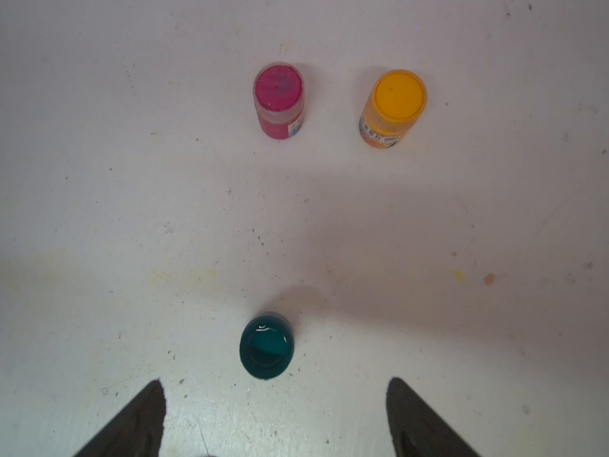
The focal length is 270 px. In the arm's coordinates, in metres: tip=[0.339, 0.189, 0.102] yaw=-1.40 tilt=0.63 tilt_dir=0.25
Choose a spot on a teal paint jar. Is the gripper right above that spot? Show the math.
Teal paint jar: at (267, 351)
Where the gripper would land: (285, 354)
Gap right in the picture ~ -0.011 m
Gap up in the picture ~ 0.001 m
Picture right, in the arm's axes = (cos(yaw), sin(yaw)) = (cos(-1.40), sin(-1.40)) = (0.170, -0.985)
Picture up, in the arm's axes = (-sin(yaw), cos(yaw)) = (0.985, 0.170)
Move = gap right * picture right + gap up * picture up = -0.011 * (0.170, -0.985) + 0.001 * (0.985, 0.170) = (-0.001, 0.011) m
New position = tip + move = (0.339, 0.189) + (-0.001, 0.011) = (0.338, 0.200) m
Distance to move = sqrt((-0.001)**2 + 0.011**2) = 0.011 m
Lined up (within 0.02 m)? 0.011 < 0.02, so yes
